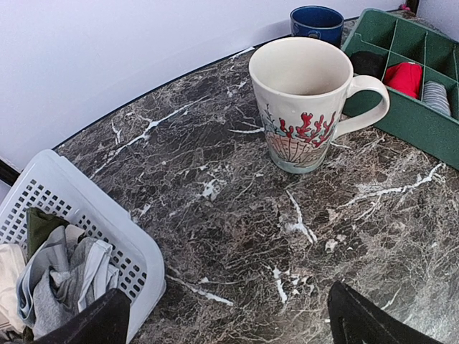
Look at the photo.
(1) Would the white basket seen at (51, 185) remain out ahead of the end effector after it moves 40 centimeters forward?
[A] Yes [B] No
Solution: B
(2) gripper has to go right for the white basket?
[A] Yes [B] No
Solution: B
(3) Left of the end effector or right of it, where's the cream mug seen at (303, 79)?
[A] right [B] left
Solution: A
(4) Check the wrist cam and decide if the hand goes up or down to aim at the cream mug.
[A] down [B] up
Solution: B
